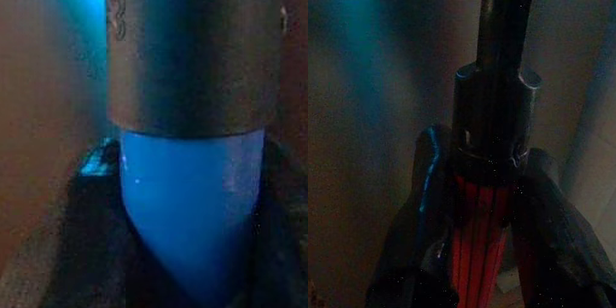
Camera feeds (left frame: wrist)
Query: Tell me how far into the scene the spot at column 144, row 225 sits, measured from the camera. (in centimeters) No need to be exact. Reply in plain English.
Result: The camera is 7 cm from the spot at column 144, row 225.
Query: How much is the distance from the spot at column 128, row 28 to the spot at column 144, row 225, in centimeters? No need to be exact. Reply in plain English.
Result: Estimated: 3 cm.
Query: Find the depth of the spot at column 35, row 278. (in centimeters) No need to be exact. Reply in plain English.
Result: 6 cm from the camera.
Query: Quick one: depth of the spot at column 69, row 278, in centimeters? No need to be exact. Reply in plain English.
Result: 6 cm, roughly.
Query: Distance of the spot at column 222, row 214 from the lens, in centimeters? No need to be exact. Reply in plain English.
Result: 7 cm, roughly.
